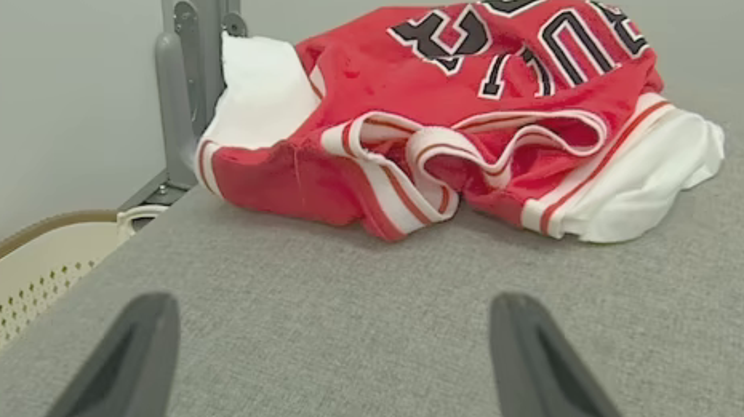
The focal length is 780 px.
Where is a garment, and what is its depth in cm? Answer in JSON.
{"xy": [469, 66], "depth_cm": 43.4}
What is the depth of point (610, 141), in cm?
35.5
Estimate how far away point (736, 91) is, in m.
0.488
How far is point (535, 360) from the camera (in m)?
0.091
